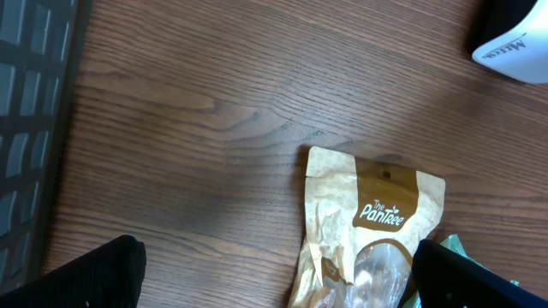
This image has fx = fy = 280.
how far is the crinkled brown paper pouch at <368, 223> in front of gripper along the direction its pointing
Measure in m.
0.119m from the fingertips.

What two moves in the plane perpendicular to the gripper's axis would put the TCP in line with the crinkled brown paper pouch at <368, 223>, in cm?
It's 8.2cm to the right and 8.8cm down in the gripper's frame.

